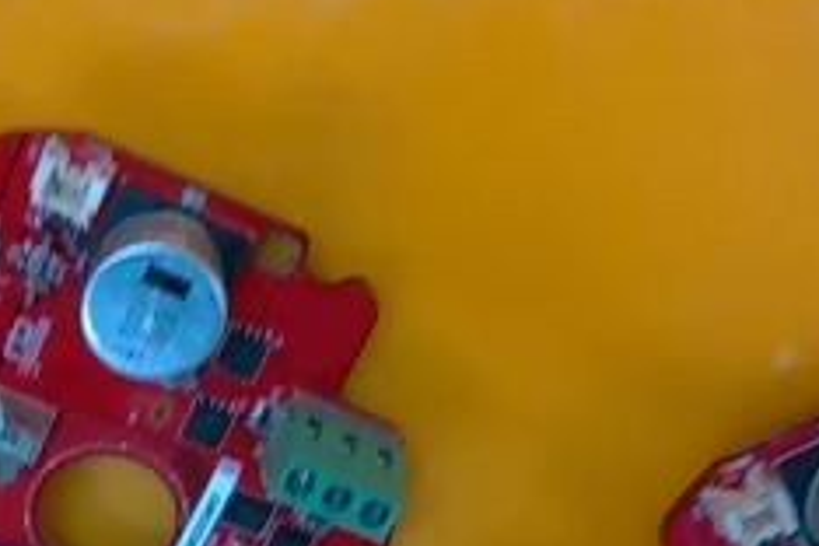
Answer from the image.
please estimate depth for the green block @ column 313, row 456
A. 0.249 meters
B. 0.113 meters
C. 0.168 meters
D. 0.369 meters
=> C
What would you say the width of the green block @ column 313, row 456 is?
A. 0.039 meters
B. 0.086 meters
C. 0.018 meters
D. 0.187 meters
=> C
